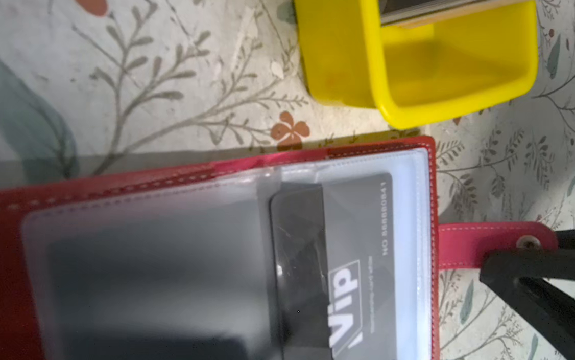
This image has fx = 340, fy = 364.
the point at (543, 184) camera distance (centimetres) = 23.1
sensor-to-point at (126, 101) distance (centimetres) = 9.2
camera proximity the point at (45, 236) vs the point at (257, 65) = point at (45, 236)
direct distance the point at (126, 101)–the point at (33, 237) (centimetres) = 3.5
